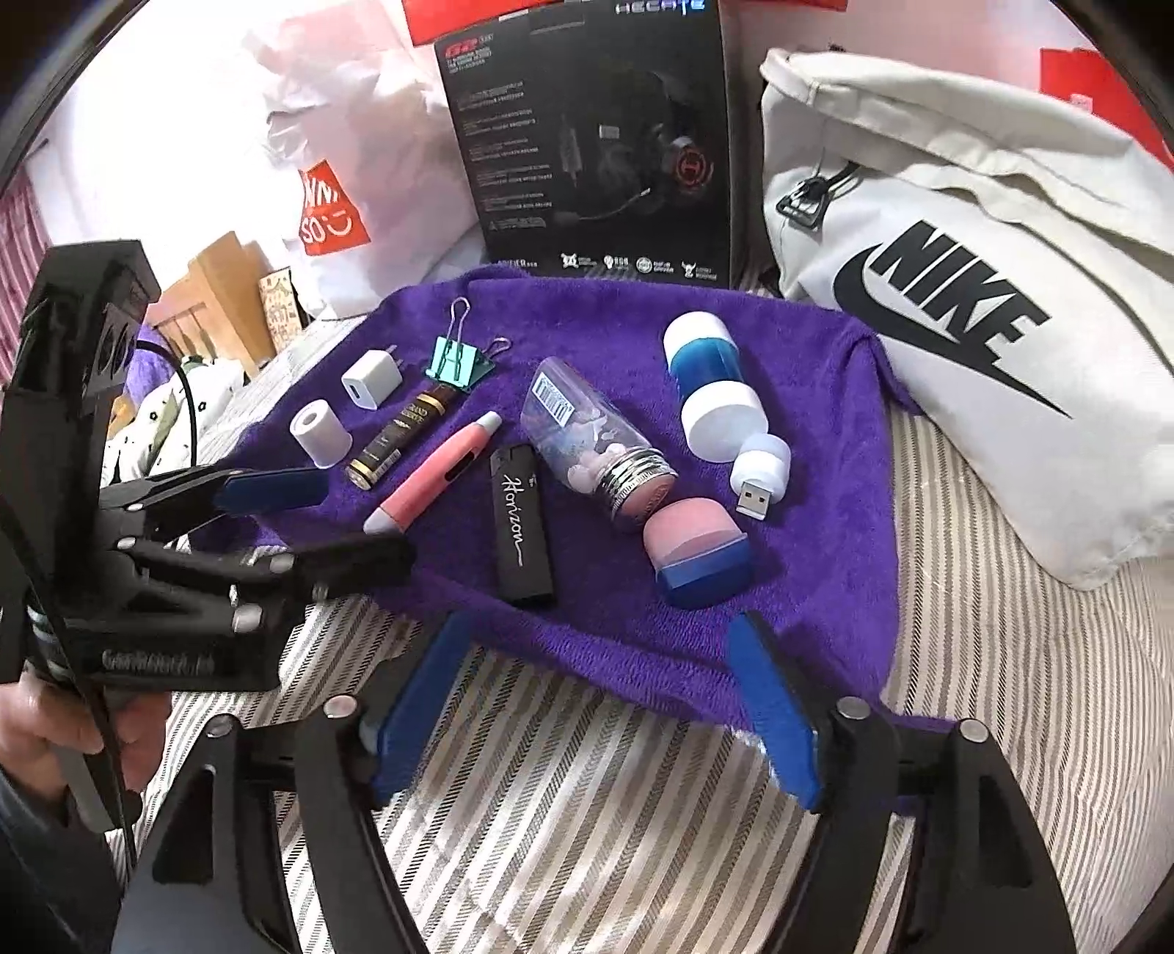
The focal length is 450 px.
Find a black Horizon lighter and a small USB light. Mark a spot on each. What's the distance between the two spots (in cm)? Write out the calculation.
Black Horizon lighter: at (521, 535), depth ≈ 17.4 cm
Small USB light: at (759, 470), depth ≈ 16.6 cm
Gap across the image ≈ 9.6 cm
Depth gap = 17.4 - 16.6 = 0.8 cm
Straight-line distance = √(gap across the image² + depth gap²) = √(9.6² + 0.8²) = 9.6 cm
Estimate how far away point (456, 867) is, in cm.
11.1
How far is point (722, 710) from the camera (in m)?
0.11
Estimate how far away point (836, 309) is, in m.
0.21
